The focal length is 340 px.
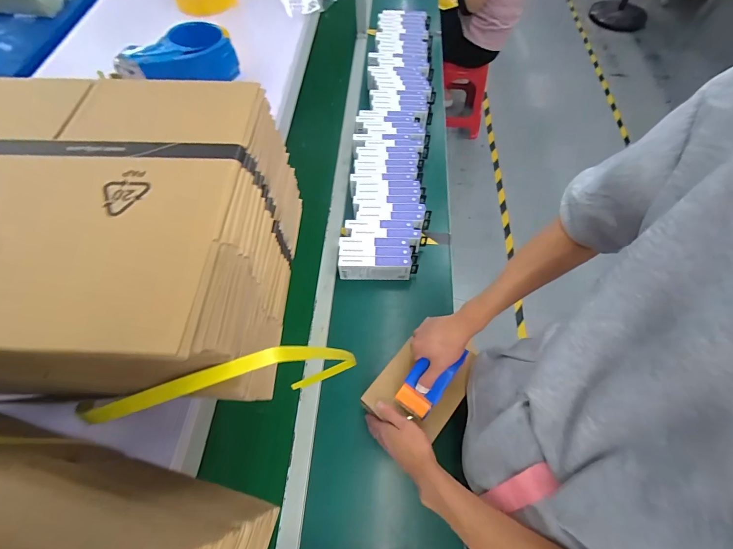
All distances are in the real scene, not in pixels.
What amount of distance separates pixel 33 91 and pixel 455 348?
21.45 inches

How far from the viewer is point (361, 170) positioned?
0.954 metres

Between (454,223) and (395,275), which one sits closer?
(395,275)

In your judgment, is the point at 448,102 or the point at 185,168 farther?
the point at 448,102

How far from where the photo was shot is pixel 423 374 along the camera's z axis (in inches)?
21.44

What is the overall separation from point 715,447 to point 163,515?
1.164ft

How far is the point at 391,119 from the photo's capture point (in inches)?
40.91

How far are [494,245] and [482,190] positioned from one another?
1.245ft

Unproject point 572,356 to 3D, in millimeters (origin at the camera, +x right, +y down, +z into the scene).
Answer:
(206, 81, 333)

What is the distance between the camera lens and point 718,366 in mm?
228

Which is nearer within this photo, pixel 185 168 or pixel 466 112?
pixel 185 168

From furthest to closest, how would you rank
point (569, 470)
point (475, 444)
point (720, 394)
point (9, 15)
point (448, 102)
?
1. point (448, 102)
2. point (9, 15)
3. point (475, 444)
4. point (569, 470)
5. point (720, 394)

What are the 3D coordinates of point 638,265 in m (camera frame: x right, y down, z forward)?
(0.230, -0.007, 0.279)

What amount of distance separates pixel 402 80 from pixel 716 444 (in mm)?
1200

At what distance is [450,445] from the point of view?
23.09 inches

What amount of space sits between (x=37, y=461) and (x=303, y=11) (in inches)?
29.68

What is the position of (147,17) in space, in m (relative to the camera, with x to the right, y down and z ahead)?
(-0.463, -0.547, 0.725)

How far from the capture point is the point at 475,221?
1.904 m

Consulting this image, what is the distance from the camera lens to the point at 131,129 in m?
0.274

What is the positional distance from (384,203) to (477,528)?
70.1cm

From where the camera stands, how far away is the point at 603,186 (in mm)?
354

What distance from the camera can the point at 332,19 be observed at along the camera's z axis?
4.225ft

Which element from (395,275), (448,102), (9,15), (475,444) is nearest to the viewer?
(475,444)
